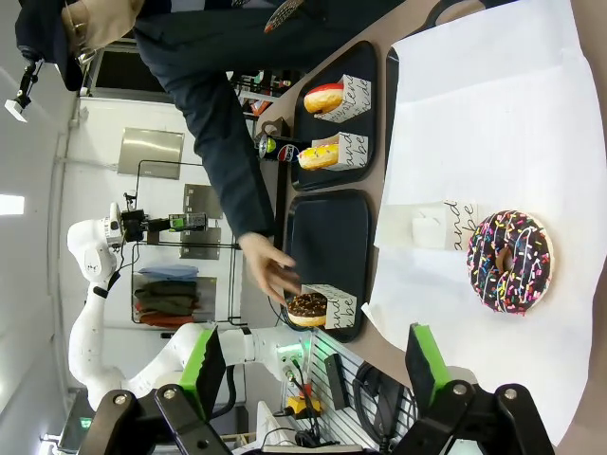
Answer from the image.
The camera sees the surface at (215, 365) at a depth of 0.128 metres.
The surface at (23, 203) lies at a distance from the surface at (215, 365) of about 3.280 metres.
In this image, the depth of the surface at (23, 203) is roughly 2.293 metres.
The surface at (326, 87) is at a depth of 0.543 metres.
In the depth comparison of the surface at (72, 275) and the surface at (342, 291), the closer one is the surface at (342, 291).
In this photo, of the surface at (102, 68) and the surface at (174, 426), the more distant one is the surface at (102, 68).
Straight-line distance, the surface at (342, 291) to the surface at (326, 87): 0.355 metres.
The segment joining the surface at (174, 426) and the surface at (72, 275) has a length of 4.121 metres.
